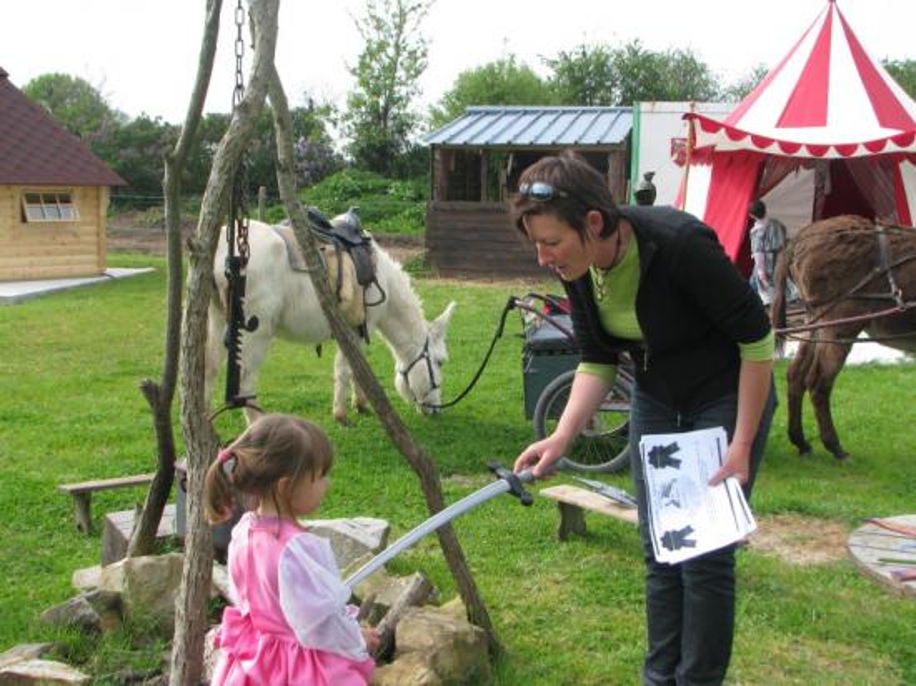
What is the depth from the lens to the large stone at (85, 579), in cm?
461.3
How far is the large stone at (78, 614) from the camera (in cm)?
406.2
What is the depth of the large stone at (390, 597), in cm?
428.1
